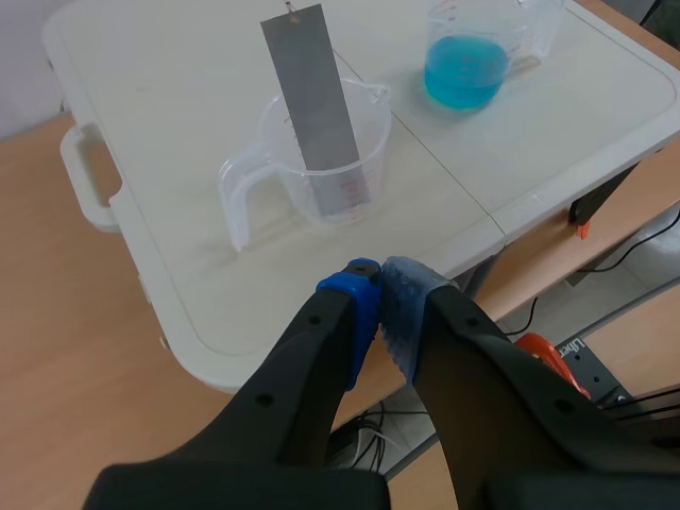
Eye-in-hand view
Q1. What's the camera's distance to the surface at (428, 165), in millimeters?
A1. About 375 mm

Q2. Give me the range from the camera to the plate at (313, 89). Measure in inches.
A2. About 12.1 in

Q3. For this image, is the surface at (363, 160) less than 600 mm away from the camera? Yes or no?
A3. Yes

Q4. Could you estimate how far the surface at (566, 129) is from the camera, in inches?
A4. About 15.2 in

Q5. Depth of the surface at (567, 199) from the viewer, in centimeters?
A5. About 35.8 cm

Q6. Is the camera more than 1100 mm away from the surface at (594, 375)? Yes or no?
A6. No

